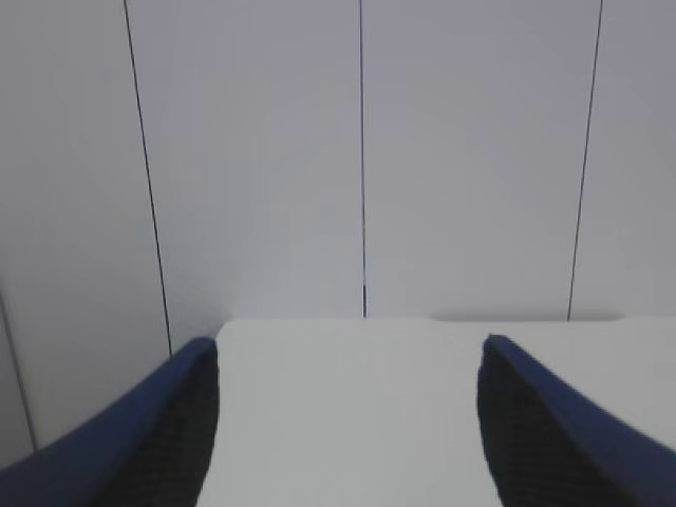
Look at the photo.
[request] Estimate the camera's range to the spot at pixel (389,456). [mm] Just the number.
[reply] 638
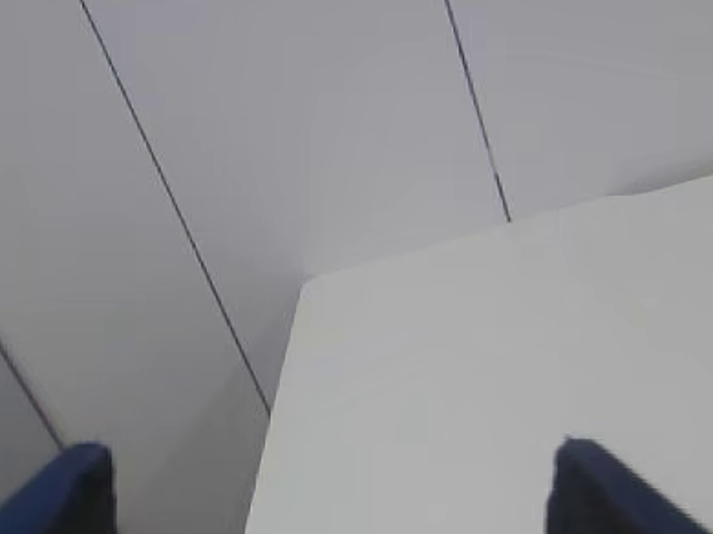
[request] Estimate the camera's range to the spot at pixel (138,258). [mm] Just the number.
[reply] 1148
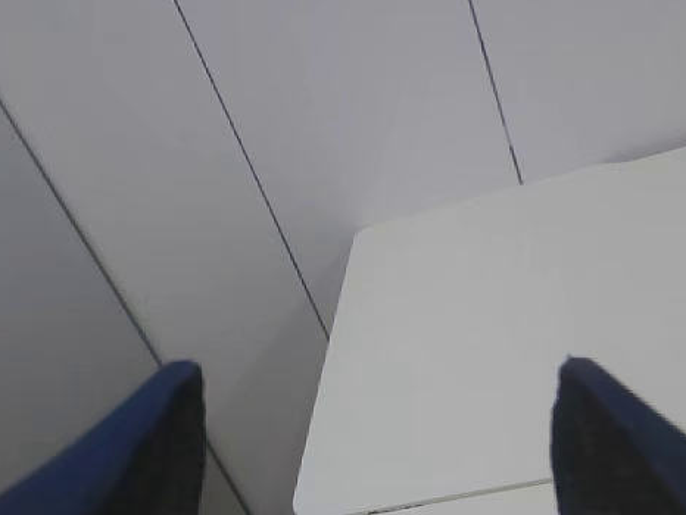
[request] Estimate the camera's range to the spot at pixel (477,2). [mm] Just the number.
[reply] 958
